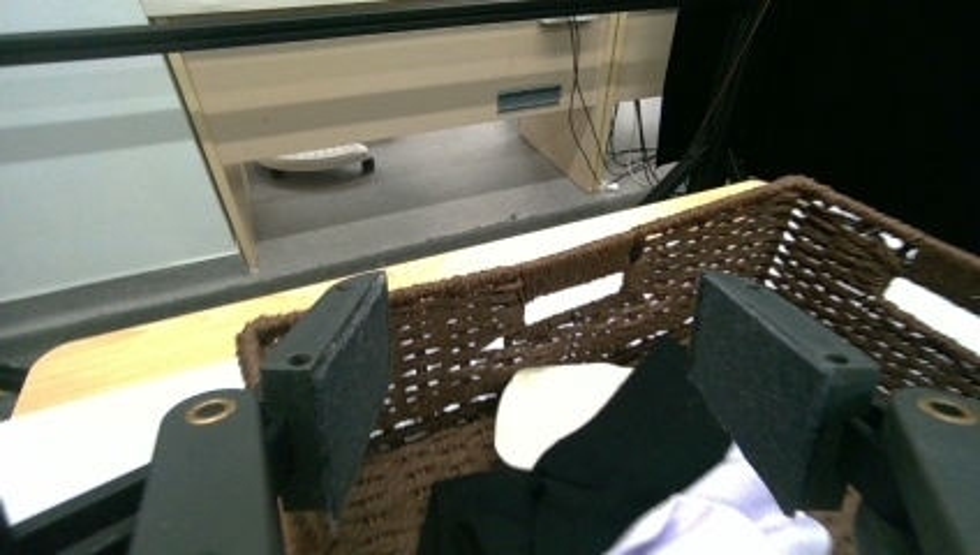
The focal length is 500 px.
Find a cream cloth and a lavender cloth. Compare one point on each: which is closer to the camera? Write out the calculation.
Cream cloth: pixel (555, 405), depth ≈ 31.1 cm
Lavender cloth: pixel (715, 509), depth ≈ 23.6 cm
Compare the depths: 23.6 < 31.1
Closer: lavender cloth
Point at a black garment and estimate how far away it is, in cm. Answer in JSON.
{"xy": [625, 452], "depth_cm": 28.8}
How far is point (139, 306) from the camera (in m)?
1.301
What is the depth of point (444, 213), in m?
1.706
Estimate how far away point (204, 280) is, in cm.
139.5
